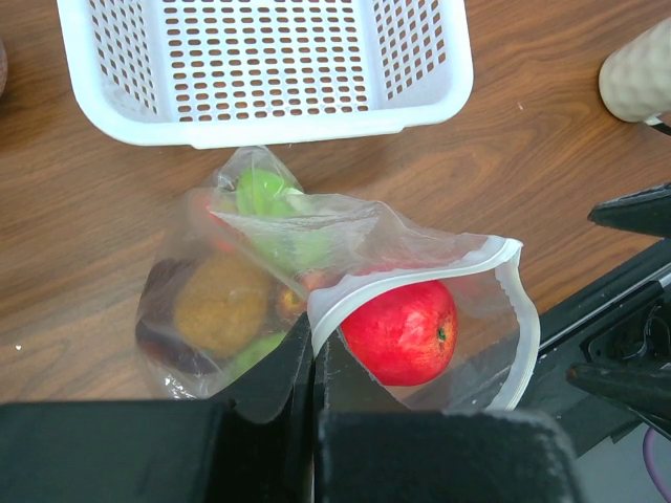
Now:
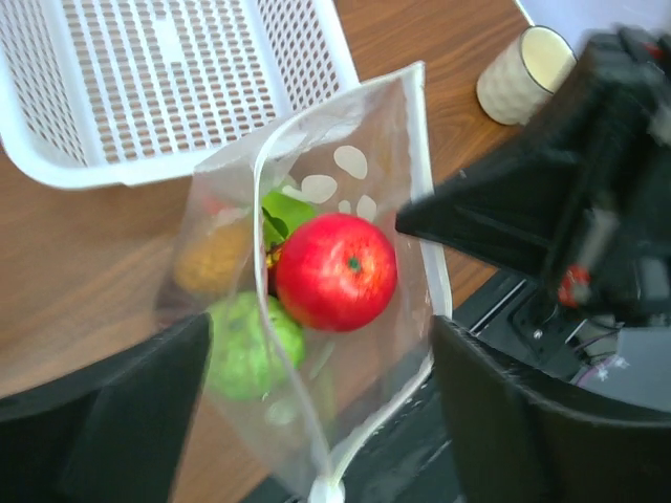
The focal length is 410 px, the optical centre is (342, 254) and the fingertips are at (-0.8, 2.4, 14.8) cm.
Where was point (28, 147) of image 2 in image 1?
[99, 90]
